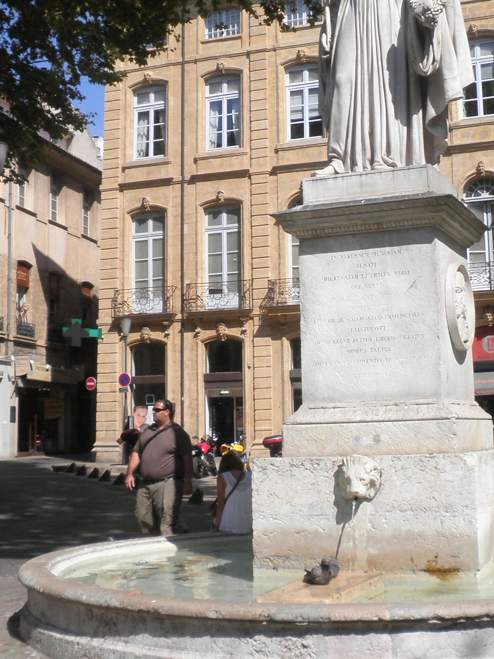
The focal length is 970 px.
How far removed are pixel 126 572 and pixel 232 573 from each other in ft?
2.83

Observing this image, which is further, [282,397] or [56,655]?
[282,397]

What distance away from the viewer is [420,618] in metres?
4.09

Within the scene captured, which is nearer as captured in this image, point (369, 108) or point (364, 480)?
point (364, 480)

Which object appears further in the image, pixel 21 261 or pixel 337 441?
pixel 21 261

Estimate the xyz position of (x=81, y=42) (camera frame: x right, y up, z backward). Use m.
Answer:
(-2.32, 4.05, -13.81)

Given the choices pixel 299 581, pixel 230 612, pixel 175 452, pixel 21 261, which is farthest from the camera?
pixel 21 261

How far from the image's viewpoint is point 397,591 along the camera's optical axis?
17.0ft

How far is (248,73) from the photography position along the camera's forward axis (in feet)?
107

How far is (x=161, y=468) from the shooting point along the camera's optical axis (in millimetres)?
9615

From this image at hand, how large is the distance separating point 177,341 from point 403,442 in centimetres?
2696

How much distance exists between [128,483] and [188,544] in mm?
1846

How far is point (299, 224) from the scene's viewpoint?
20.9ft

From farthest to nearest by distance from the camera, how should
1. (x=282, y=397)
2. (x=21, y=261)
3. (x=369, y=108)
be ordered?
(x=21, y=261) → (x=282, y=397) → (x=369, y=108)

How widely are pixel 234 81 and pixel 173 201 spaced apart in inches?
181

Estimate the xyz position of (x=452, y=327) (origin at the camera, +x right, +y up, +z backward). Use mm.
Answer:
(1306, 16, -6102)

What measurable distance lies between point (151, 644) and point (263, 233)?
27425 mm

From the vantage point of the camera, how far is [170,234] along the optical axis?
33.3 m

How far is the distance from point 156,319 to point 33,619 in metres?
27.2

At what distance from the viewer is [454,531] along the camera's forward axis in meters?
5.43

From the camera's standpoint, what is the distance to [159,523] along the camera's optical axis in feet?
31.7

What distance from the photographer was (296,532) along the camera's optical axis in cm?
584

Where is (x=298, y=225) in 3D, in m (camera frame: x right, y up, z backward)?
(0.34, 0.69, -6.37)
